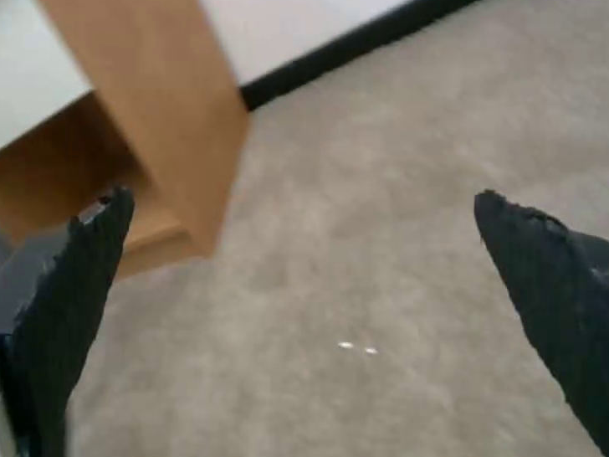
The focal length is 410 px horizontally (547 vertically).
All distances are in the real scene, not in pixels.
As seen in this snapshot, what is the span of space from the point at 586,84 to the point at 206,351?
57.1 cm

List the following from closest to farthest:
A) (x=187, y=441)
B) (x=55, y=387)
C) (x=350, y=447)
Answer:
(x=55, y=387), (x=350, y=447), (x=187, y=441)

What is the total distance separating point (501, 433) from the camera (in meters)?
0.374

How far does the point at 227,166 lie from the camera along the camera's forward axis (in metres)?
0.750

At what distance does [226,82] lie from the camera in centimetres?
78.7

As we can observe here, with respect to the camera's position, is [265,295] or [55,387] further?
[265,295]

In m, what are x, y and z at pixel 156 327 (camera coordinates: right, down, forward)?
(-0.247, 0.124, 0.659)

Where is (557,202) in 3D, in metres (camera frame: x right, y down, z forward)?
(0.276, -0.022, 0.471)

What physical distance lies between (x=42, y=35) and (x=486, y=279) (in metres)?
0.572

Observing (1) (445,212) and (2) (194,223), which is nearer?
(1) (445,212)

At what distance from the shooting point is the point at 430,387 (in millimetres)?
420

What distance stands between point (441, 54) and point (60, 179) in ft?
2.579

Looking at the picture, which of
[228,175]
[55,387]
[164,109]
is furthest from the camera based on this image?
[228,175]

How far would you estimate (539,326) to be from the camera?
0.102m

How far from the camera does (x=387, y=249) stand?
1.770 feet

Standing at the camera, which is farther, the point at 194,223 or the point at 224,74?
the point at 224,74

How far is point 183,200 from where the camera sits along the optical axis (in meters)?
0.628

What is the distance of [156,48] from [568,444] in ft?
2.025

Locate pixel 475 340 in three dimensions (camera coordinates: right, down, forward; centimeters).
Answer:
(16.9, 8.3, 42.7)

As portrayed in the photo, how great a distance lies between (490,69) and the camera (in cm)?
64.5

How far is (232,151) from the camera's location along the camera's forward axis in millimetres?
770

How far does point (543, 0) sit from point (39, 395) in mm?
807

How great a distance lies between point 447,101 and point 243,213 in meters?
0.367
